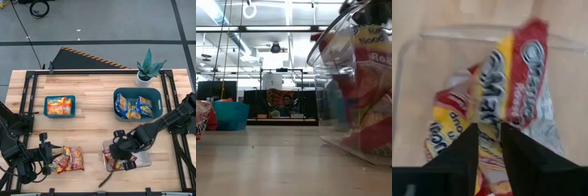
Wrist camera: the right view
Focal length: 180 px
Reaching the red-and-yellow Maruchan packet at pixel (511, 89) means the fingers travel 0.5 inches to the right, 0.9 inches up and 0.3 inches forward.
